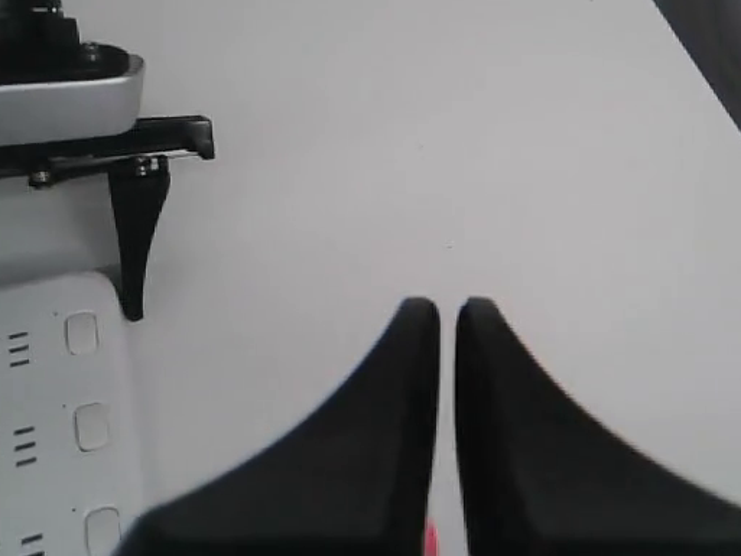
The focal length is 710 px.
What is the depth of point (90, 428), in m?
0.295
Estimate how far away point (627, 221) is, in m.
0.434
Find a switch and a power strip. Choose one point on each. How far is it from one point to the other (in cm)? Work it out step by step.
Switch: pixel (91, 425), depth ≈ 29.6 cm
Power strip: pixel (59, 468), depth ≈ 28.6 cm
Offset across the image ≈ 1.6 cm
Depth offset = 29.6 - 28.6 = 1.0 cm
Distance = √(offset across the image² + depth offset²) = √(1.6² + 1.0²) = 1.9 cm
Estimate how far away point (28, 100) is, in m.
0.235
